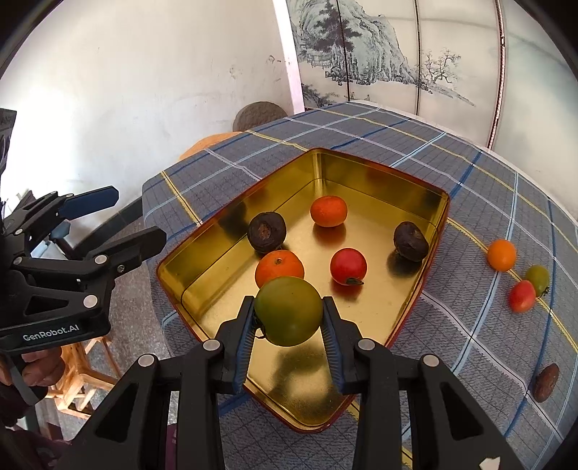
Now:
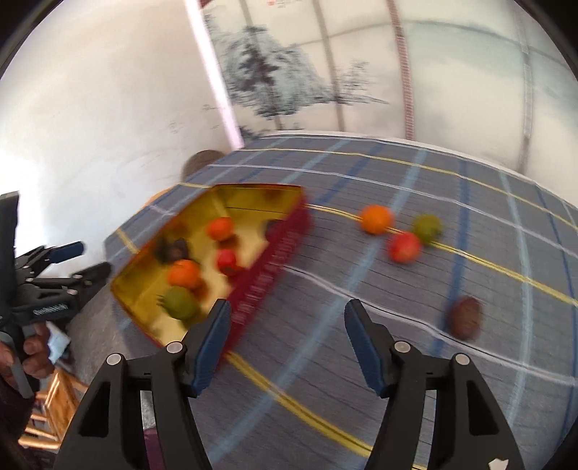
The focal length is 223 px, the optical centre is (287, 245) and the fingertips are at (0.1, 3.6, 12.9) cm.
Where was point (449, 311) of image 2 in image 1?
[537, 371]
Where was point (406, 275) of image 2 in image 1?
[516, 326]
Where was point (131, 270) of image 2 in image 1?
[188, 247]
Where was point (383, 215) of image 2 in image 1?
[510, 254]
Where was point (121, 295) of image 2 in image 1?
[168, 280]
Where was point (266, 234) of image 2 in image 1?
[397, 240]
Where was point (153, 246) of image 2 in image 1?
[224, 214]
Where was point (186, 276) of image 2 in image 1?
[289, 277]
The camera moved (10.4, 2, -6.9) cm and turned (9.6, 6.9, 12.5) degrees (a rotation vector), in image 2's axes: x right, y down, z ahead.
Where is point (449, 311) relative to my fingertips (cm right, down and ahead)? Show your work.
Same point in image 1: (537, 371)
Lens distortion: too large to triangulate
Depth ≈ 16.0 cm
Right of the camera ≈ 15.0 cm
Down from the camera ≈ 6.1 cm
From the fingertips = (right, down, depth) − fingertips = (15.0, 6.1, 16.0) − (0.1, 3.6, 12.9) = (14.9, 2.5, 3.1) cm
Between the fingers? no
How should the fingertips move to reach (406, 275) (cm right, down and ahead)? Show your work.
Same point in image 1: (516, 326)
Lens distortion: too large to triangulate
Depth ≈ 20.4 cm
Right of the camera ≈ 12.2 cm
Down from the camera ≈ 3.1 cm
From the fingertips = (right, down, depth) − fingertips = (12.2, 3.1, 20.4) − (0.1, 3.6, 12.9) = (12.1, -0.5, 7.5) cm
Between the fingers? no
